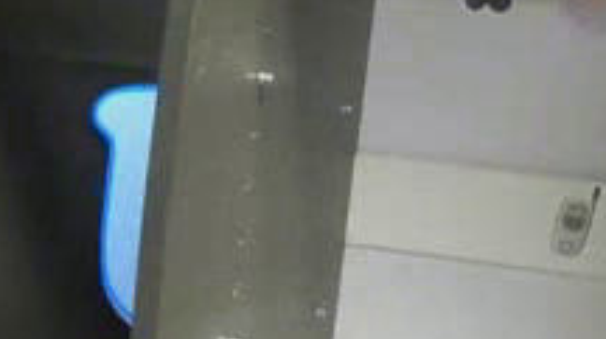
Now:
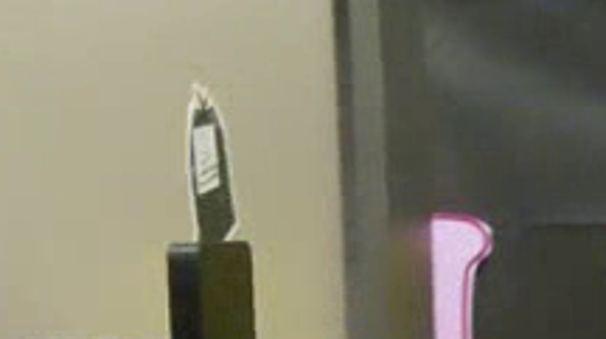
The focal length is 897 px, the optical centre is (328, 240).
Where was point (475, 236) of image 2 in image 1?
out of view
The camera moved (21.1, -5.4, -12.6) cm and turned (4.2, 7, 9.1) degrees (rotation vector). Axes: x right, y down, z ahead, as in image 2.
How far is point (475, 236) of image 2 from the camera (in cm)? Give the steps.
In image 1: out of view, so can't triangulate
Depth ~ 97.2 cm
